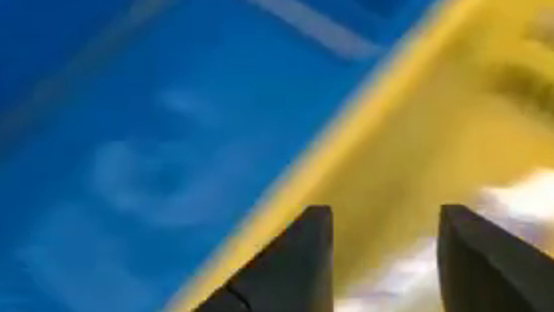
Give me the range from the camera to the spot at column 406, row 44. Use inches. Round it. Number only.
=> 7
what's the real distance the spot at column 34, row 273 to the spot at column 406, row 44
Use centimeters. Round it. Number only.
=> 14
